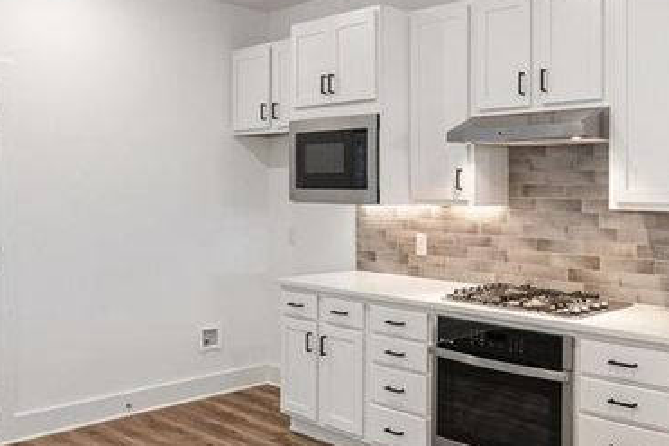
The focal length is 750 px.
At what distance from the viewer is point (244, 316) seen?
5603 mm

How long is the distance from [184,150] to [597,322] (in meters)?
3.21

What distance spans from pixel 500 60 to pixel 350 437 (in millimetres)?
2164

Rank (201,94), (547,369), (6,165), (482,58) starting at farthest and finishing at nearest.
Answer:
(201,94), (6,165), (482,58), (547,369)

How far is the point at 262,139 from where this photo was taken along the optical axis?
18.6 feet

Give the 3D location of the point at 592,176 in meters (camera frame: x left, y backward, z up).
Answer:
(-1.26, -3.53, 0.23)

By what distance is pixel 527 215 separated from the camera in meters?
3.84

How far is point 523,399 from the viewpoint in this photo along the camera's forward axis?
3.18 meters

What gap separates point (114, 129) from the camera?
4938 mm

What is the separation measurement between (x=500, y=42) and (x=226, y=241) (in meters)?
2.68

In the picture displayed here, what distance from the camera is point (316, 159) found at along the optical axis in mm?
4497

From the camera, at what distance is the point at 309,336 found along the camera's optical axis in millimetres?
4337

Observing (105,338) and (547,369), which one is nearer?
(547,369)

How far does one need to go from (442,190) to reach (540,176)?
51 centimetres

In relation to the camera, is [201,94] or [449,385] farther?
[201,94]

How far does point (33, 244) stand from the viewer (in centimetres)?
464

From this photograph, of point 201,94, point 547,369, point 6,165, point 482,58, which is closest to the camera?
point 547,369

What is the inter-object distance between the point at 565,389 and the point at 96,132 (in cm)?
328

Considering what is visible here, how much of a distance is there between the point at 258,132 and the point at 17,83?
4.95ft

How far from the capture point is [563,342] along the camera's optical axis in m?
3.01

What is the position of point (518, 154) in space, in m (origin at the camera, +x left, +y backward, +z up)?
(-0.98, -3.88, 0.36)

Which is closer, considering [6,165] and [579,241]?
[579,241]

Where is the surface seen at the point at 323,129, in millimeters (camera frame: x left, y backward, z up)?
(45, -4422, 552)
